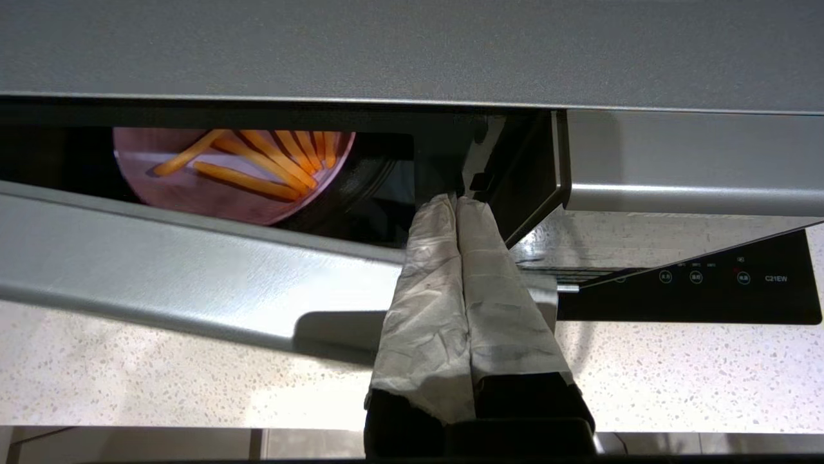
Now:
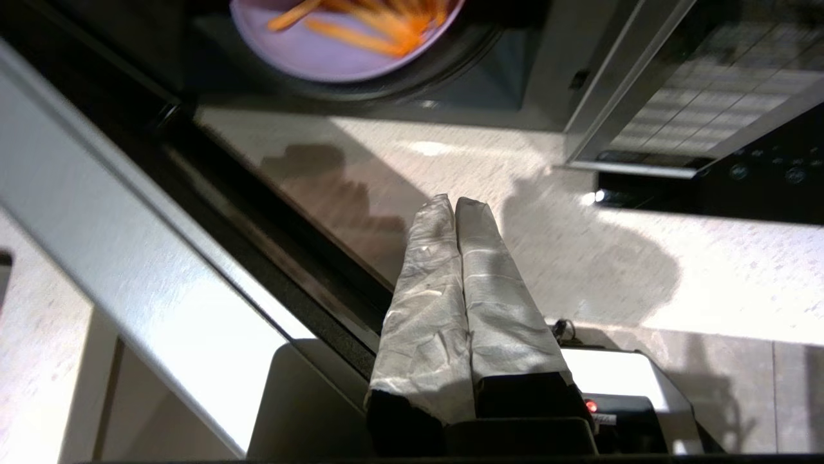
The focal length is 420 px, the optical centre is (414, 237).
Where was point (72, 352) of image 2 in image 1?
out of view
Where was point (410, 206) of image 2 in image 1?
hidden
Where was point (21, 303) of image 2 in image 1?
out of view
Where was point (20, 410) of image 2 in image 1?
out of view
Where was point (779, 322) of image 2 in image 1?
[666, 413]
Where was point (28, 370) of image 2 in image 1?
out of view
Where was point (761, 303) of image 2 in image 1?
[649, 397]
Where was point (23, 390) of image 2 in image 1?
out of view
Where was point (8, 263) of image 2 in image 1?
out of view
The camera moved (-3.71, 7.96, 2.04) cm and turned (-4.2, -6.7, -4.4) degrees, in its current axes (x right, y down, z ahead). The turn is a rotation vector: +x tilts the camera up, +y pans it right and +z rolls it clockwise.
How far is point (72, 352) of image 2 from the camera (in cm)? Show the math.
Same point in image 1: out of view, so can't triangulate
Estimated depth ≈ 41.7 cm
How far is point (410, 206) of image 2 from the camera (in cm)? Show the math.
Same point in image 1: hidden, so can't triangulate
Estimated depth ≈ 37.3 cm
